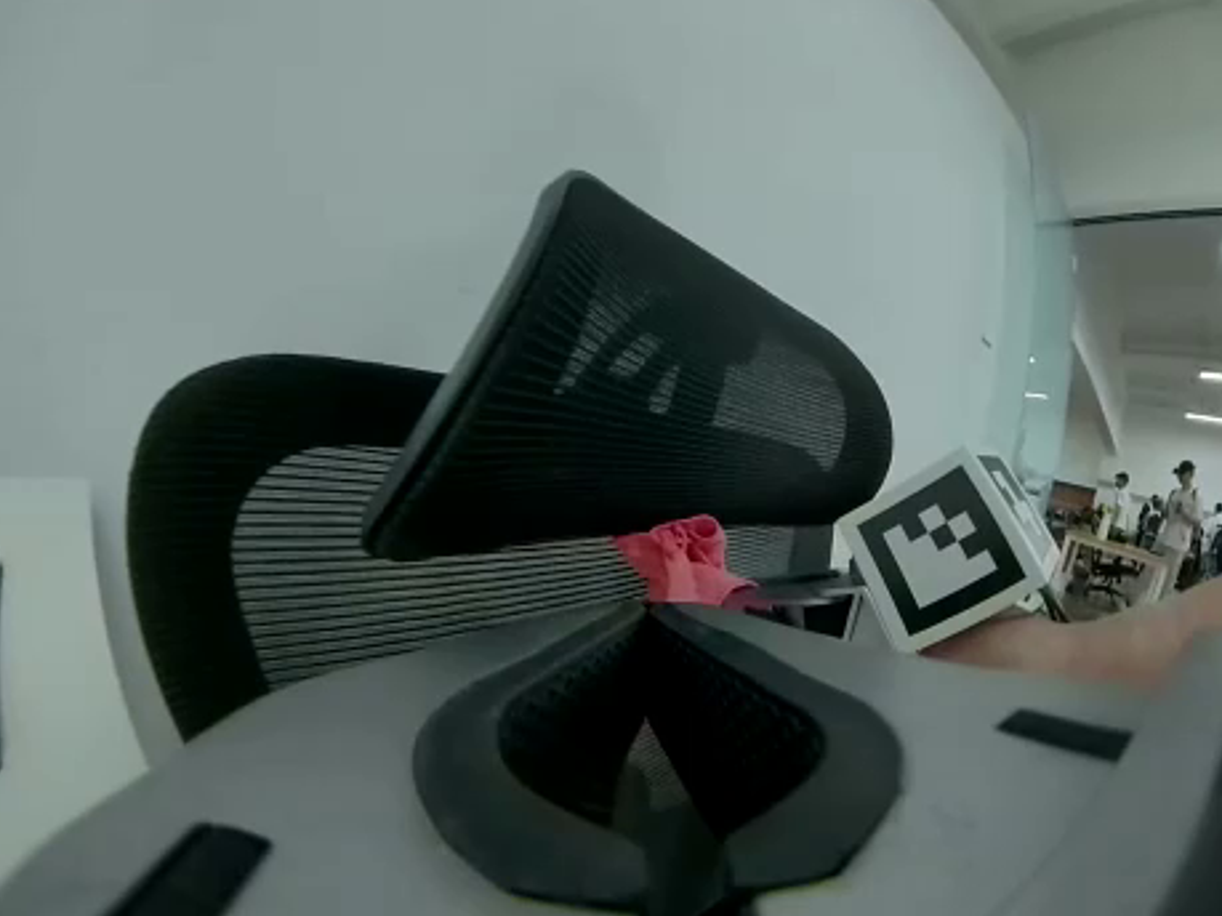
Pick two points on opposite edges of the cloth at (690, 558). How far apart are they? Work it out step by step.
Real size ≈ 5.8 cm
Opposite edges: (645, 584), (725, 540)
Apparent size = √((725 − 645)² + (584 − 540)²) = 91 px
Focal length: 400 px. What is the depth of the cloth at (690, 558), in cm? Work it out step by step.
Depth = focal length × real size / apparent size = 400 × 5.8 / 91 = 25.5 cm
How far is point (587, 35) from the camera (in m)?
0.45
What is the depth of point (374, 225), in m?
0.39
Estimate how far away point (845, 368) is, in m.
0.30
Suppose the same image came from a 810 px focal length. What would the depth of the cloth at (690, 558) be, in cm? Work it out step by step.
Depth = focal length × real size / apparent size = 810 × 5.8 / 91 = 51.6 cm
